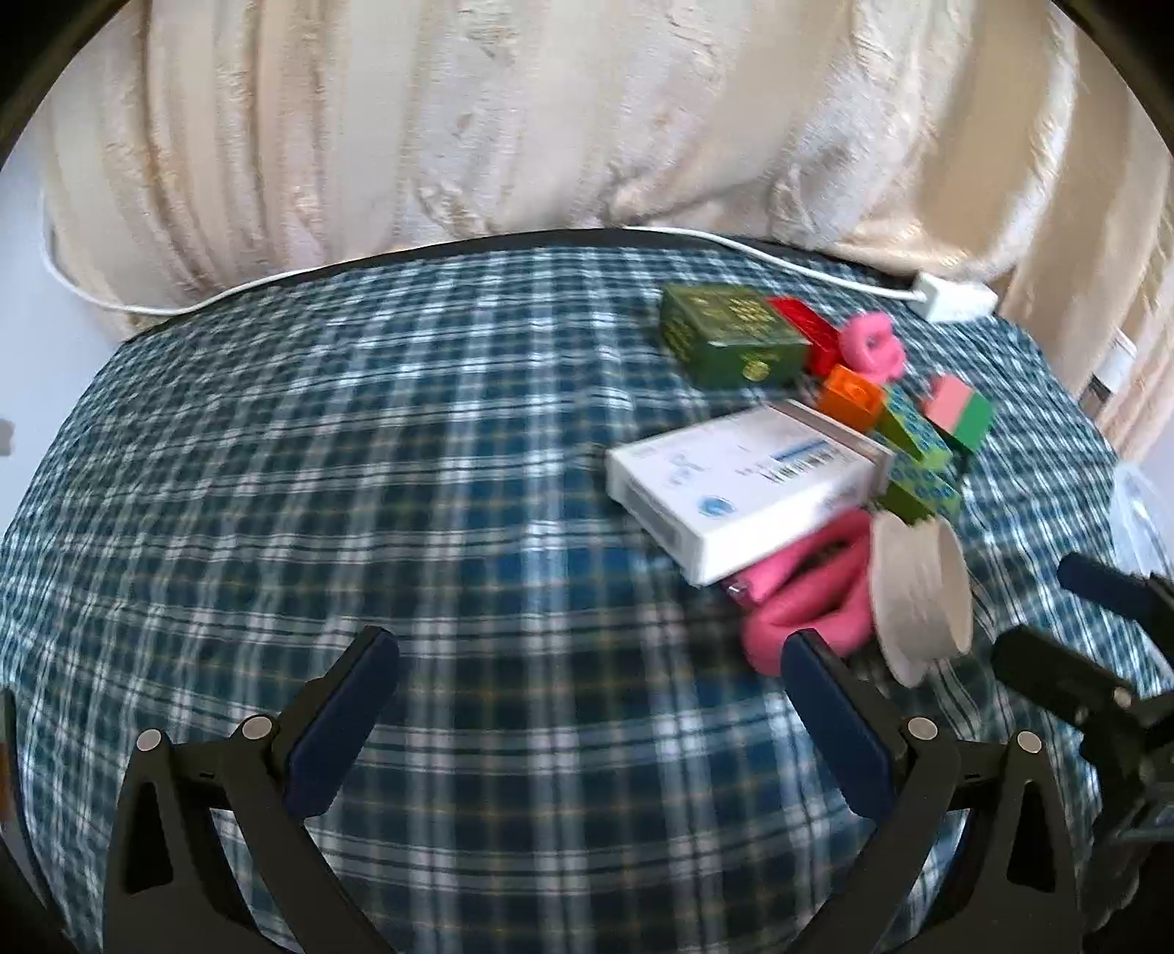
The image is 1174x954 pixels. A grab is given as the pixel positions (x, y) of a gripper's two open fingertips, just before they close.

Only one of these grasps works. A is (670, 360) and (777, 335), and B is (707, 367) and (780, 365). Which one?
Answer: A

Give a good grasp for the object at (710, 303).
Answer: [[671, 368], [808, 366]]

